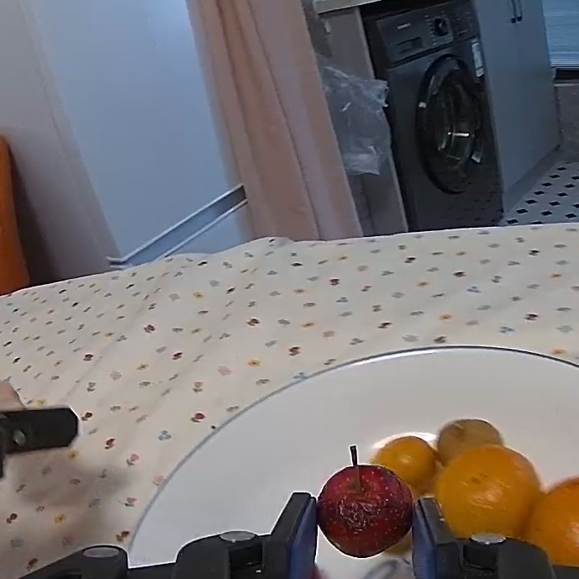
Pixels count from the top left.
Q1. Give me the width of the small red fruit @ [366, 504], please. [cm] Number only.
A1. 2.1

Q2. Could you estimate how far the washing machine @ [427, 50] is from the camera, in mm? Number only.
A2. 1603

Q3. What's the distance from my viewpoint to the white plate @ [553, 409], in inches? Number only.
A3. 9.5

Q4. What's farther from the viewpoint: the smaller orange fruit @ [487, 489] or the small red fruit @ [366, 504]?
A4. smaller orange fruit

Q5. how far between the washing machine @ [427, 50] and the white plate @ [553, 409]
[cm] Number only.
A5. 163.0

